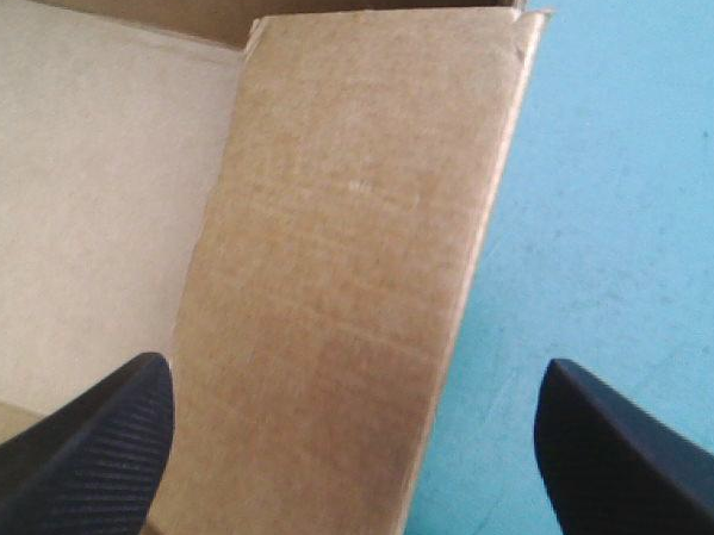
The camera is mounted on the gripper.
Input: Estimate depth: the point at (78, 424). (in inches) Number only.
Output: 4
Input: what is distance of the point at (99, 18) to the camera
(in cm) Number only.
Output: 26
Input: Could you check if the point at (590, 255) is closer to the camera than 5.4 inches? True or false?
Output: False
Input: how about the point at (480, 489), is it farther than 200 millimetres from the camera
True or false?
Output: True
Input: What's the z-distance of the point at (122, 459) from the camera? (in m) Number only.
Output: 0.10
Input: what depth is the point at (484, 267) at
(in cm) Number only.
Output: 25
